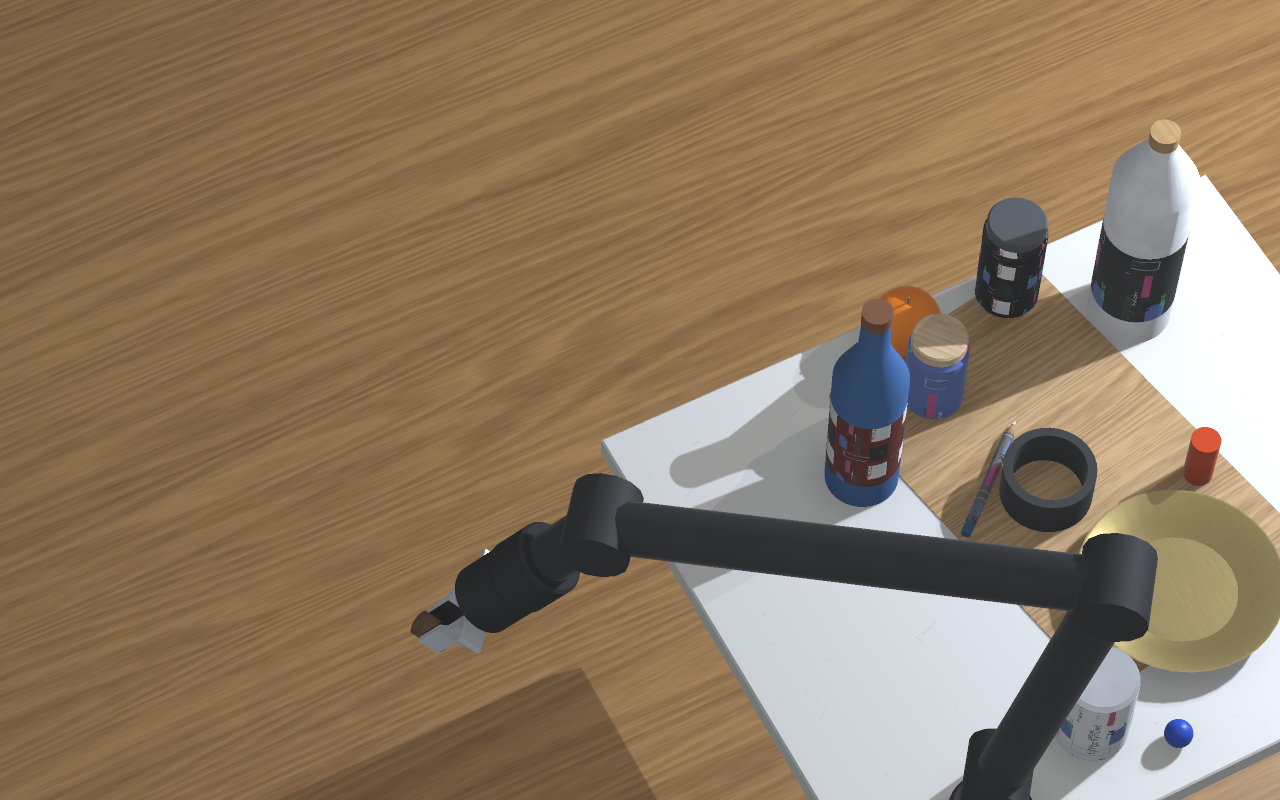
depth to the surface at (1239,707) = 3.42 m
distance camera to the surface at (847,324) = 4.56 m
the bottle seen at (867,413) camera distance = 3.40 m
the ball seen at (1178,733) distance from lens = 3.38 m
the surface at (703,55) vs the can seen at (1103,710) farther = The surface at (703,55)
